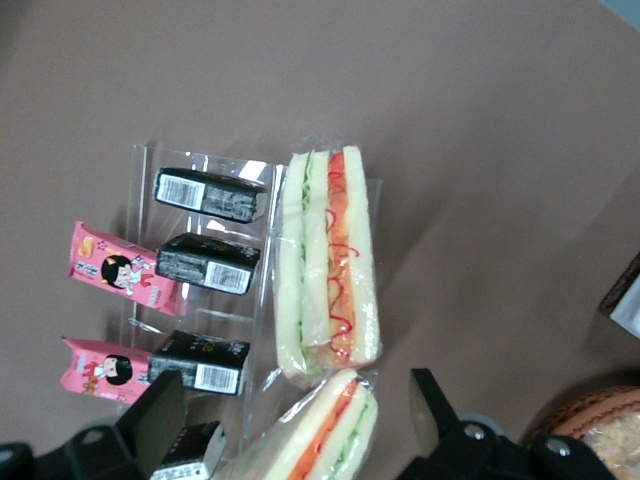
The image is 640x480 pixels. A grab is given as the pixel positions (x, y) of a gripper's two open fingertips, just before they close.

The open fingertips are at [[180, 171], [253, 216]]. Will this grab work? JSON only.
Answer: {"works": false, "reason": "too_narrow"}

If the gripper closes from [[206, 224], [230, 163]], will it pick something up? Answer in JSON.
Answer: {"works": true}

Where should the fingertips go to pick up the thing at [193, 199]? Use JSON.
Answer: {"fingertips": [[212, 224], [225, 163]]}

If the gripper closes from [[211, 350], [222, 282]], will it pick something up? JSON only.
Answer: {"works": false, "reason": "finger_hits_object"}

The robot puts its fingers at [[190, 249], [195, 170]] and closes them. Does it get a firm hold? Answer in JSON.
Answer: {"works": false, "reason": "finger_hits_object"}

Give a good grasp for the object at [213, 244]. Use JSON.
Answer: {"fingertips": [[204, 294], [213, 224]]}

